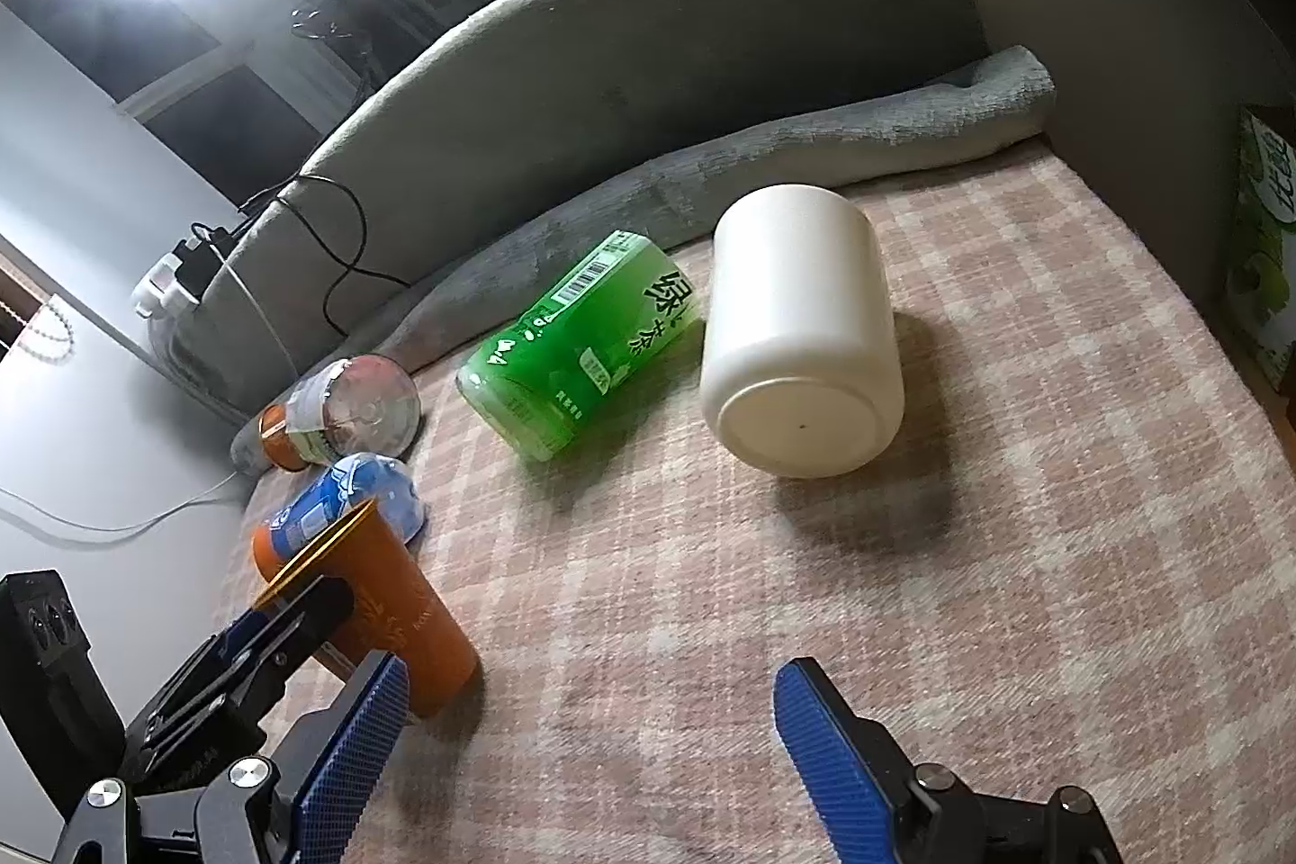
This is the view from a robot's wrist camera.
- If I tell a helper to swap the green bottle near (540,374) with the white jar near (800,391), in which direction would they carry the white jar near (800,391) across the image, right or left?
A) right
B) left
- B)
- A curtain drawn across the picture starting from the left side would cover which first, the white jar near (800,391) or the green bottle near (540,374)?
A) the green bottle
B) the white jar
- A)
